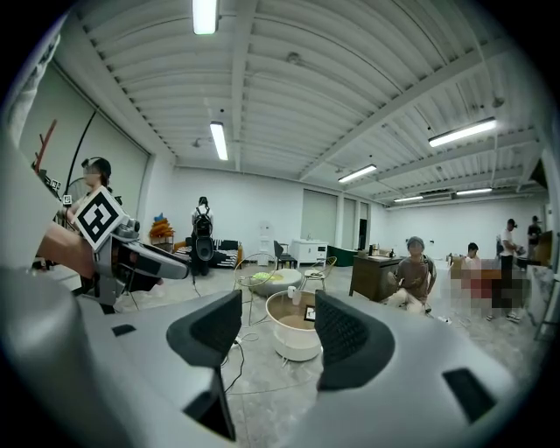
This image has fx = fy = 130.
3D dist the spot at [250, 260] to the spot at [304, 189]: 2.9 metres.
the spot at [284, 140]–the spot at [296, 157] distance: 0.7 metres.
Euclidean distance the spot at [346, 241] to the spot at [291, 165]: 3.6 metres.
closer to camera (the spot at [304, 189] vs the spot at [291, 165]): The spot at [291, 165].
